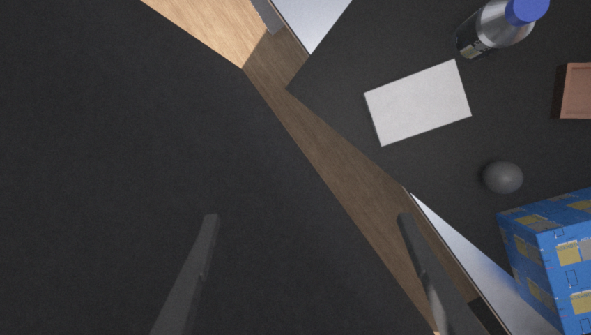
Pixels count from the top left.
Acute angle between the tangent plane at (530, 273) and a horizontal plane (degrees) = 90
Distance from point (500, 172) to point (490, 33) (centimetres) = 16.3
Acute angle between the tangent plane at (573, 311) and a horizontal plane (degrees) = 0
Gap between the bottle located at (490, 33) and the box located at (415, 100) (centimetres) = 1.0
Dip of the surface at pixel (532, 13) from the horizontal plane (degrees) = 0
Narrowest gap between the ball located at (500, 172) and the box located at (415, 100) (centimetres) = 6.7
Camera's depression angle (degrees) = 79
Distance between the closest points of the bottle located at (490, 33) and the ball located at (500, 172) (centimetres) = 13.1
